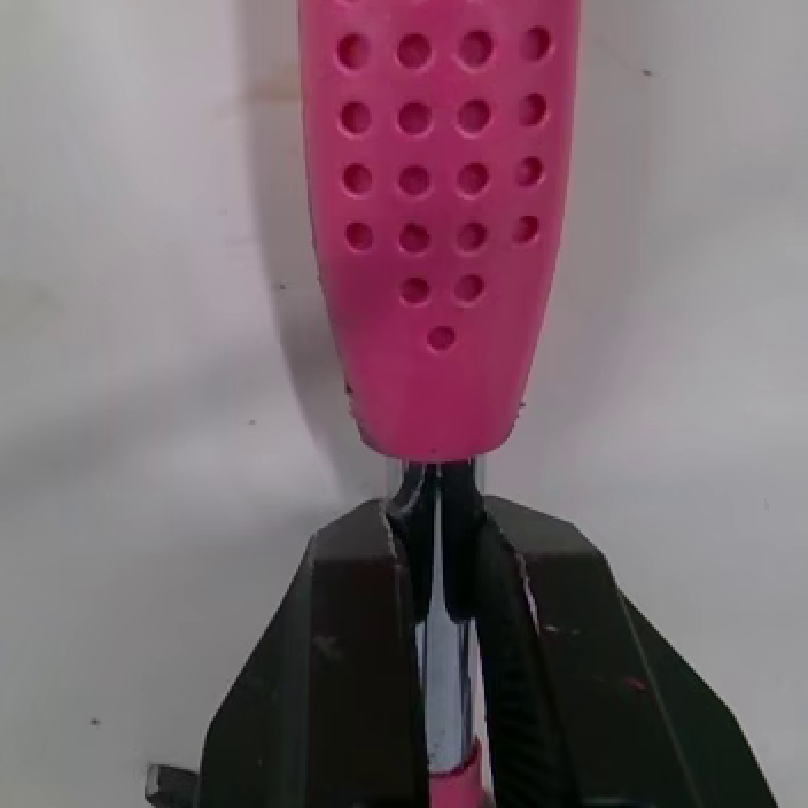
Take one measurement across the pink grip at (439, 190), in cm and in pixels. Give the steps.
Actual size ~ 2.2 cm
Endpoints: (308, 190), (568, 190)
Size in pixels = 568 - 308 = 260 px
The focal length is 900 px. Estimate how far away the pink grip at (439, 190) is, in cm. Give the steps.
Depth = focal length * actual size / size in pixels = 900 * 2.2 / 260 = 7.6 cm
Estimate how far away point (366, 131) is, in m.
0.073
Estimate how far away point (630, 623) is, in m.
0.071
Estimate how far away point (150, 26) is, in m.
0.085
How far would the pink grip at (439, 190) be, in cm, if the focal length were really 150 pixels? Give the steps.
Depth = focal length * actual size / size in pixels = 150 * 2.2 / 260 = 1.3 cm
